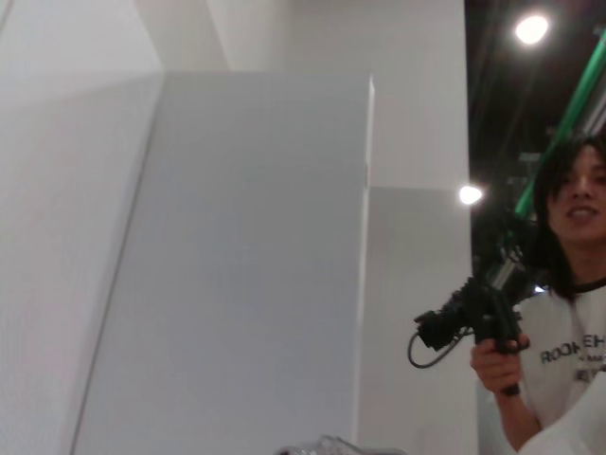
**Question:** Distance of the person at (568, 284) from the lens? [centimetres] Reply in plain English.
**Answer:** About 110.2 centimetres.

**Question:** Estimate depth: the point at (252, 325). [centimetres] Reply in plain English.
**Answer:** Around 84.1 centimetres.

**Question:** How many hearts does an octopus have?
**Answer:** An octopus has three hearts.

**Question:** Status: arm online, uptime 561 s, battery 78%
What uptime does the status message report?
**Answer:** The reported uptime is 561 s.

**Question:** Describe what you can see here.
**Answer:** Pale wall panels fill most of the view, seen from a low angle. On the right, a person with long dark hair and a white shirt with dark lettering is holding a black camera rig. Behind them is a dark ceiling with bright lights and a green beam.

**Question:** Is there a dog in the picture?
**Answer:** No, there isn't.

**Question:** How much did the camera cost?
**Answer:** Can't tell from the photo.

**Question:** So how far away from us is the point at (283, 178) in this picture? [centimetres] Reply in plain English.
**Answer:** I'd say 94.5 centimetres.

